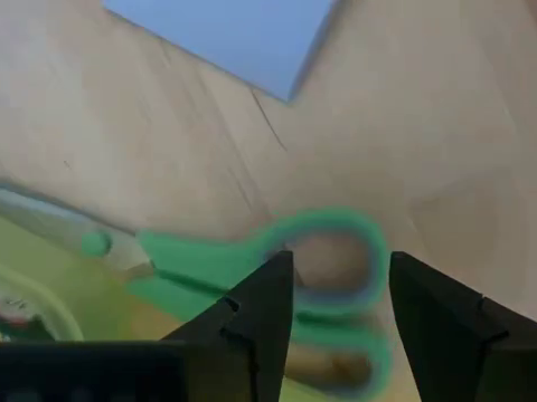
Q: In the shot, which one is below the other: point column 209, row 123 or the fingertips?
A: In the shot, the fingertips are below point column 209, row 123.
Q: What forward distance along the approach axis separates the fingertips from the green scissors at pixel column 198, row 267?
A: The green scissors at pixel column 198, row 267: 2.2 cm.
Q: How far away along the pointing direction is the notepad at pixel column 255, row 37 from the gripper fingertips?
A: Around 4.2 cm forward.
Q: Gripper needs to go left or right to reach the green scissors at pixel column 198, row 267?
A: Left, that's it.
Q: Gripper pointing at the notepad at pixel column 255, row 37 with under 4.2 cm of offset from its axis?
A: No.
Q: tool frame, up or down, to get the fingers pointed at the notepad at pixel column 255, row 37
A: Go up.
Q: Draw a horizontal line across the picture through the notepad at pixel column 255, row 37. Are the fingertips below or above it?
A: In the picture, the fingertips are below the notepad at pixel column 255, row 37.
